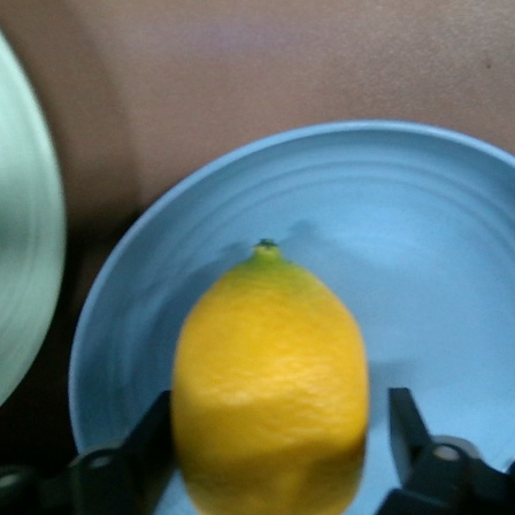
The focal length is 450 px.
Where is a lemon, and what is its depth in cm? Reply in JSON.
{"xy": [269, 377], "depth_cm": 11.3}
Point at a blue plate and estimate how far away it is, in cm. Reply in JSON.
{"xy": [463, 274], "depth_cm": 16.2}
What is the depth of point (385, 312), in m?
0.17
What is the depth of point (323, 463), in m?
0.11
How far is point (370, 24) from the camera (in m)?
0.15
